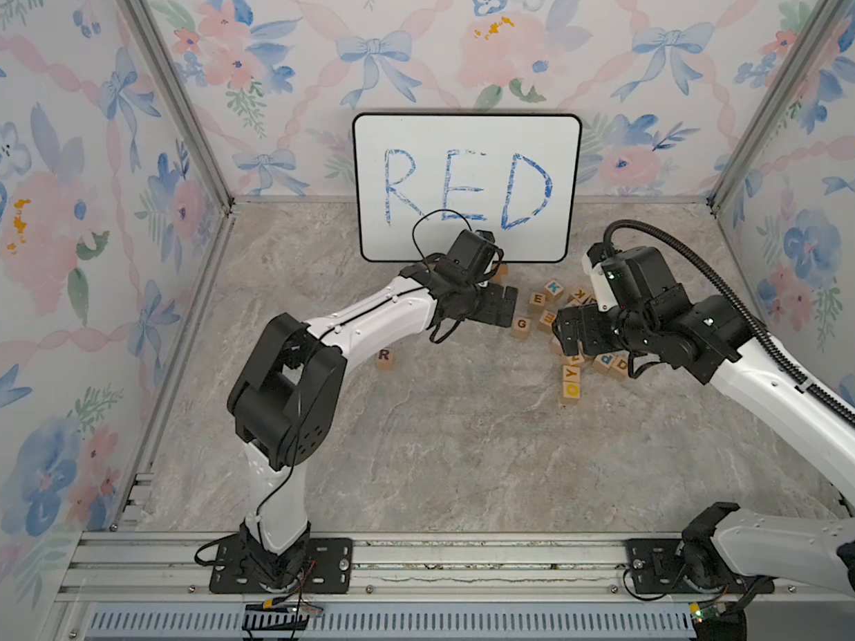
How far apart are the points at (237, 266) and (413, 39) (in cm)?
60.1
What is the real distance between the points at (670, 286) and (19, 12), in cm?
86.8
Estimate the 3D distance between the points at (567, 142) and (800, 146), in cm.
46.2
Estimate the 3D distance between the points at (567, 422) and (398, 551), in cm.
34.7
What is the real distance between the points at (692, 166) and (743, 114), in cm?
15.2
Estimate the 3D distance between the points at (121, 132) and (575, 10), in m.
0.825
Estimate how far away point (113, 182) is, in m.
0.853
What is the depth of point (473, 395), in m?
0.934
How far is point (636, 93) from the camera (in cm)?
105.4
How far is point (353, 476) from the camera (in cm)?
84.4
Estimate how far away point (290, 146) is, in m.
1.158
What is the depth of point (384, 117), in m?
0.936
